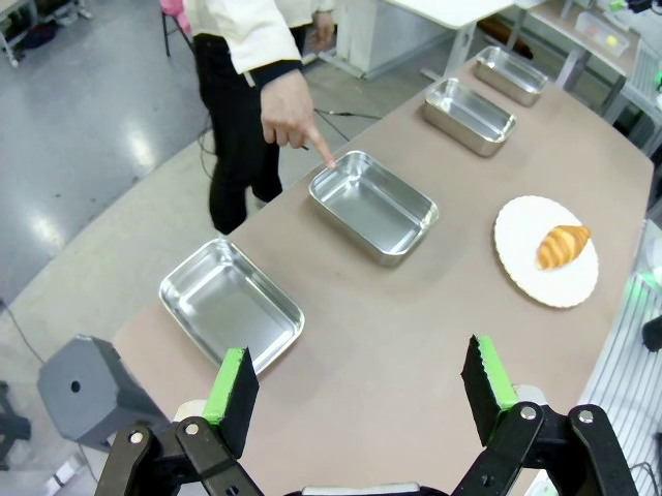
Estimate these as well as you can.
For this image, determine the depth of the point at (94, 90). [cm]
Roughly 212.9 centimeters.

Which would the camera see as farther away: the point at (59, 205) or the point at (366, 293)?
The point at (59, 205).

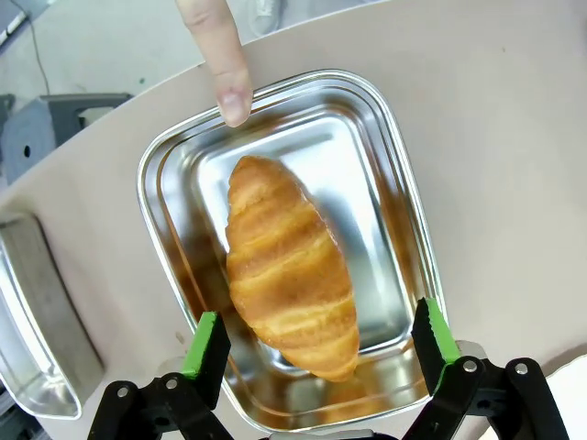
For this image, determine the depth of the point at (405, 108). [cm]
Roughly 18.4 centimeters.

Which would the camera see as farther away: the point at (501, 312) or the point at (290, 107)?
The point at (501, 312).

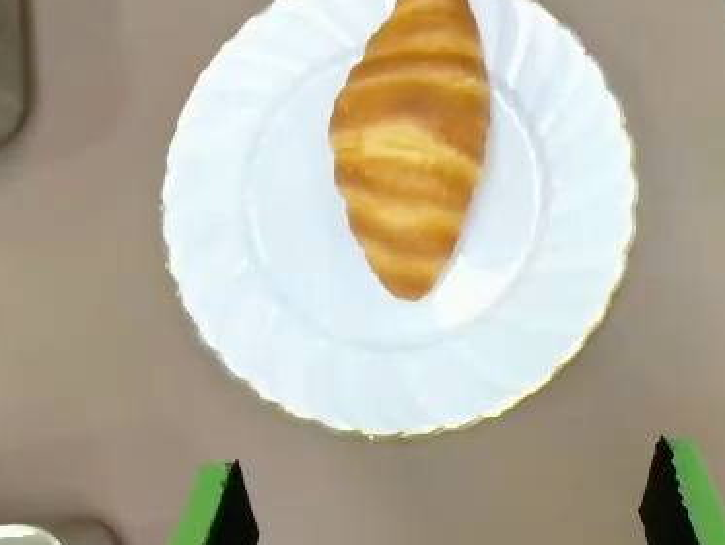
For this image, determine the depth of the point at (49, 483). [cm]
Roughly 36.2 centimeters.

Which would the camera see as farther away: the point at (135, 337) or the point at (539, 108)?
The point at (135, 337).

